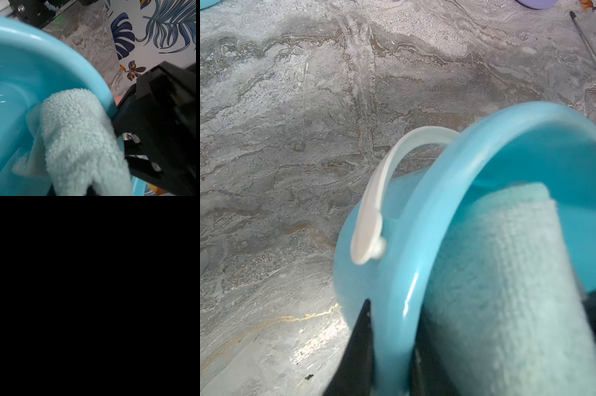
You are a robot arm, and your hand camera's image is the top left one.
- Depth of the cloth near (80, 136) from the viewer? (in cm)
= 6.0
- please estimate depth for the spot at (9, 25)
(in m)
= 0.044
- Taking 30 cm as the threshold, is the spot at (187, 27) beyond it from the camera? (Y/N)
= Y
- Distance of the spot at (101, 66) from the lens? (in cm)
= 49.0
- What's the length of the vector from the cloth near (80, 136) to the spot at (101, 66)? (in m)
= 0.455
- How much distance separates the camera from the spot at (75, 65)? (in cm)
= 7.2
